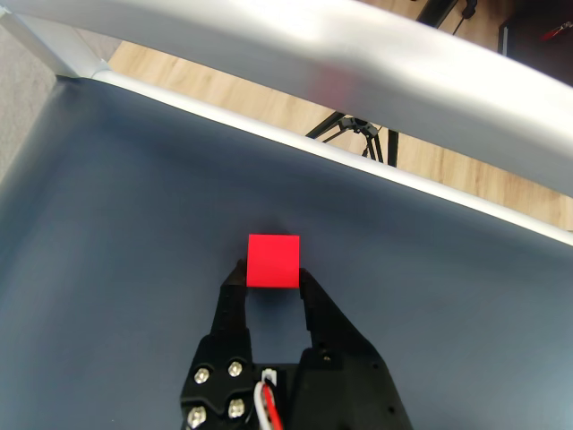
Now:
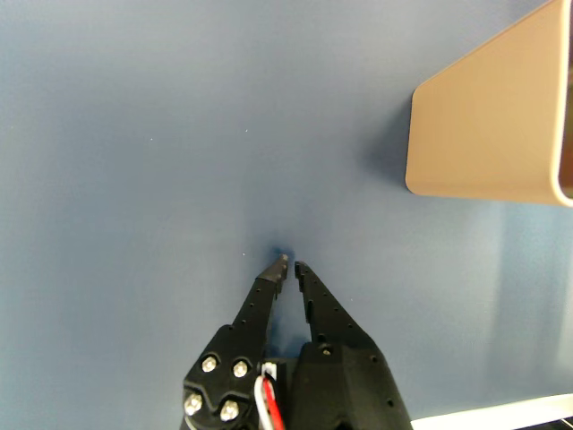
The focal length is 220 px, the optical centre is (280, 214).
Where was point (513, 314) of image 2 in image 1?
out of view
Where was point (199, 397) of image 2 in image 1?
on the gripper
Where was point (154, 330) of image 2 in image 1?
out of view
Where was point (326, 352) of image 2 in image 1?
on the gripper
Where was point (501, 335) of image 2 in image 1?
out of view
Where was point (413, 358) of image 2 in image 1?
out of view
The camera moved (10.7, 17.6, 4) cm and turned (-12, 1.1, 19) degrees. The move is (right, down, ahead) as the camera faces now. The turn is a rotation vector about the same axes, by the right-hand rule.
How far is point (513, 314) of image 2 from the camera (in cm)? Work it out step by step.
Match in image 1: out of view, so can't triangulate
Depth by eye ≈ 15.9 cm
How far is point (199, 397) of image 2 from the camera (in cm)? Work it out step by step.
Match in image 1: it moves with the camera, so can't triangulate
Depth by eye ≈ 6.8 cm
